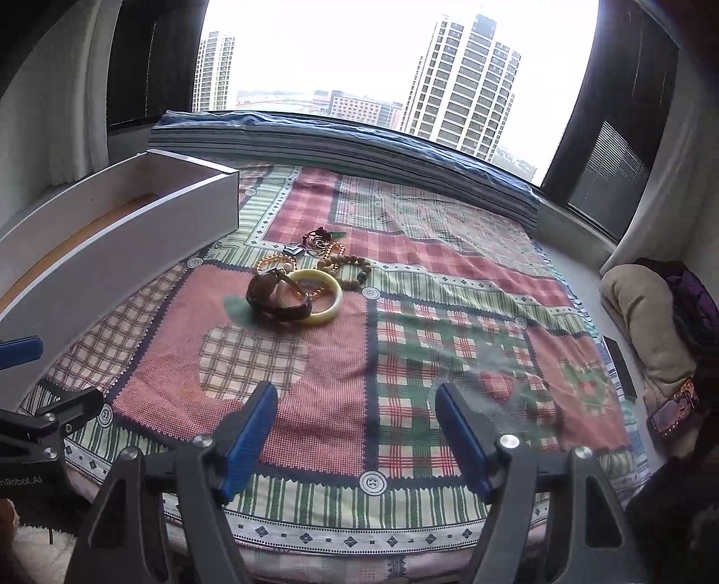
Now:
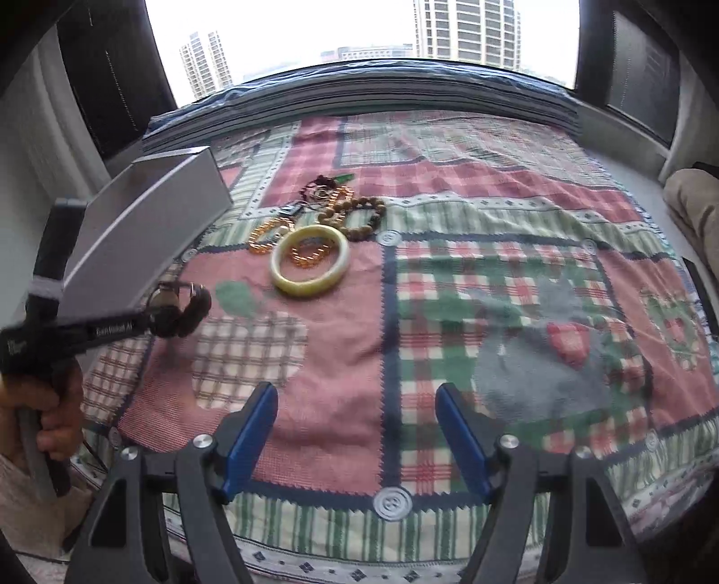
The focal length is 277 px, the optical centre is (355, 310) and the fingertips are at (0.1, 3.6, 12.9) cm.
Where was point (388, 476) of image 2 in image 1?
[369, 463]
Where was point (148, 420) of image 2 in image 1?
[148, 402]
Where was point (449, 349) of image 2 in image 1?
[411, 380]
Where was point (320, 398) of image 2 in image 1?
[319, 401]
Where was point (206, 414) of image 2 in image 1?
[215, 404]
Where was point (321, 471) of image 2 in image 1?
[318, 456]
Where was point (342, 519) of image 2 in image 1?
[336, 494]
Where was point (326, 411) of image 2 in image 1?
[323, 411]
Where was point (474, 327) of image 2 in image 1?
[430, 367]
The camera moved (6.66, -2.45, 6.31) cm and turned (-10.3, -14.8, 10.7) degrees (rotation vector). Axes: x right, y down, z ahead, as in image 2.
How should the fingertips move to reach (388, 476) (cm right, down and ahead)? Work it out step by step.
Same point in image 1: (369, 463)
Lens distortion: noticeable, but triangulation still works here
Without the rotation = (369, 463) rotated by (10.3, 14.8, -10.7) degrees = (463, 398)
Shift in y = 398 − 476 = -78 px
Pixels from centre = 398 − 310 = 88 px
Depth = (focal length × move down − pixels from centre × move ahead) / shift = (277 × (-2.45) − 88 × 6.31) / (-78) = (-678.65 − 555.28) / (-78) = -1233.93 / (-78) = 15.8 cm
Right of the camera ≈ 2.2 cm
Down from the camera ≈ 10.9 cm
Offset = (right, down, depth) − fingertips = (2.2, 10.9, 15.8) − (0.1, 3.6, 12.9) = (2.1, 7.3, 2.9) cm
Between the fingers? no
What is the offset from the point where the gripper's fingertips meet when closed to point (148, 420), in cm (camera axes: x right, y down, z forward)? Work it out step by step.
Same point in image 1: (148, 402)
Lens distortion: too large to triangulate
Depth by eye ≈ 17.7 cm
Right of the camera ≈ -18.0 cm
Down from the camera ≈ 9.6 cm
Offset = (right, down, depth) − fingertips = (-18.0, 9.6, 17.7) − (0.1, 3.6, 12.9) = (-18.1, 6.0, 4.8) cm
Between the fingers? no
